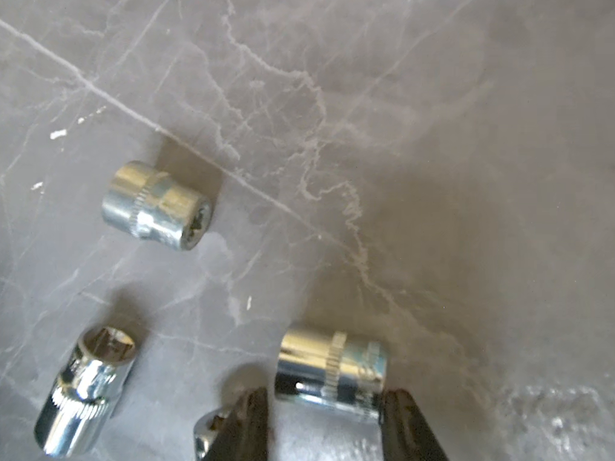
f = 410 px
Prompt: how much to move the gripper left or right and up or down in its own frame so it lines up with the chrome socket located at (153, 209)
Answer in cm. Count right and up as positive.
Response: [-4.1, 3.5]

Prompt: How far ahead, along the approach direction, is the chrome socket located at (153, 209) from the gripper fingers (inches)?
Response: 1.1

